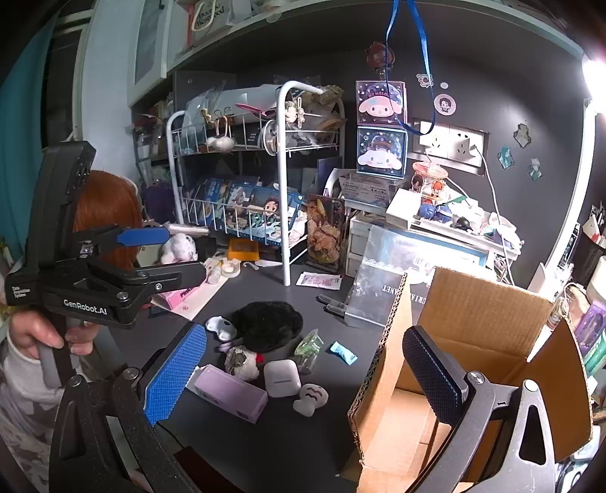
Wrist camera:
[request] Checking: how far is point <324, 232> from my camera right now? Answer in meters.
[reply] about 0.466 m
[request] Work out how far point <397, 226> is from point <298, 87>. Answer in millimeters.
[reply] about 284 mm
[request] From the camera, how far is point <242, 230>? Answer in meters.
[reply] about 0.470 m
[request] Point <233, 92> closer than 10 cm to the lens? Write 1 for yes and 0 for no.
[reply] 0
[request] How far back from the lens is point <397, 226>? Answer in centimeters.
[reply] about 36.0 cm
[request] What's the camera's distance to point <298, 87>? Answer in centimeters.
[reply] about 30.2 cm
